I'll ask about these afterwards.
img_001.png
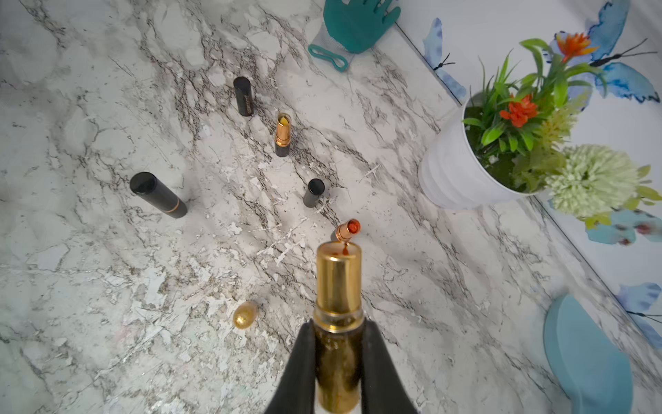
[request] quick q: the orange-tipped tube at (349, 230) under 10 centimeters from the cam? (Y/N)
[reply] N
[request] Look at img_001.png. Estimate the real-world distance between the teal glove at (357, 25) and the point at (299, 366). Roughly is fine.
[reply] 48 centimeters
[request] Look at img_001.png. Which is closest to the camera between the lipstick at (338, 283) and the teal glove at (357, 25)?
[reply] the lipstick
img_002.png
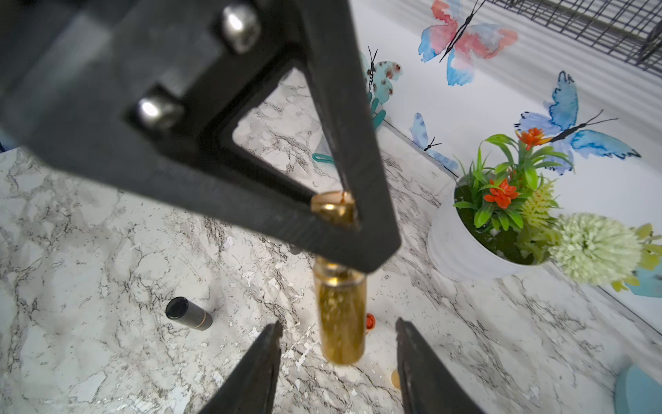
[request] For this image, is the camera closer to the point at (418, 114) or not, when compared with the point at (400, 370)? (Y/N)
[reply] N
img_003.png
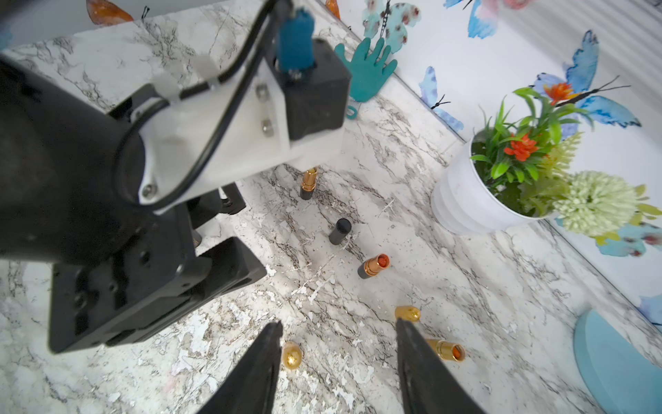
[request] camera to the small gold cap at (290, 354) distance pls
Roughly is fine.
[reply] 23 centimeters
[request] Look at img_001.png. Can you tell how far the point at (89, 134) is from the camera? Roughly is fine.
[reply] 26 centimeters
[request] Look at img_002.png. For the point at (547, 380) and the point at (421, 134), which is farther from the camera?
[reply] the point at (421, 134)
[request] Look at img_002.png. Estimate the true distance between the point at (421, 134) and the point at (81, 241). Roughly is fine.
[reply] 61 centimeters
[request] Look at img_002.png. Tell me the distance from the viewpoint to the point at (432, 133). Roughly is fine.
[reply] 50 centimeters
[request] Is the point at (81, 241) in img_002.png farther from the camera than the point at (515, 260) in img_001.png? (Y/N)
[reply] N
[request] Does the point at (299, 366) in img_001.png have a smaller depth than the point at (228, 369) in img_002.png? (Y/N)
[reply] Y
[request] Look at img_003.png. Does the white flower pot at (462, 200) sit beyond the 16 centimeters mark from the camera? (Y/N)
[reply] Y
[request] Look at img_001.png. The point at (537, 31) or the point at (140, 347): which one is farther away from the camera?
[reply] the point at (537, 31)
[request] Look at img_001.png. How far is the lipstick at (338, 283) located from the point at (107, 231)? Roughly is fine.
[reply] 29 centimeters
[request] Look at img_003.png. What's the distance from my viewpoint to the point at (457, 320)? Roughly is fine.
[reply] 32 centimeters
